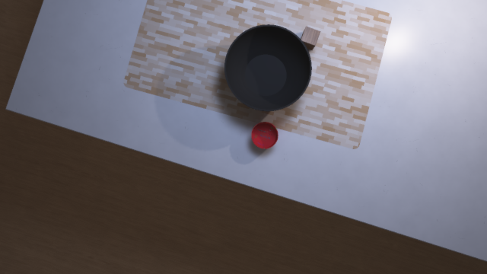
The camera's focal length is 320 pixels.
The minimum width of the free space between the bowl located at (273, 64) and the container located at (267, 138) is 3 cm.
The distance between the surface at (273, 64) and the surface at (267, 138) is 20 cm.
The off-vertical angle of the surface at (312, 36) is 90 deg.
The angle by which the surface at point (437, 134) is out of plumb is 90 deg.
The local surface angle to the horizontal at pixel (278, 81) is 0 deg.
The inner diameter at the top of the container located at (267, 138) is 7 cm.
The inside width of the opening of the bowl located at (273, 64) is 20 cm.
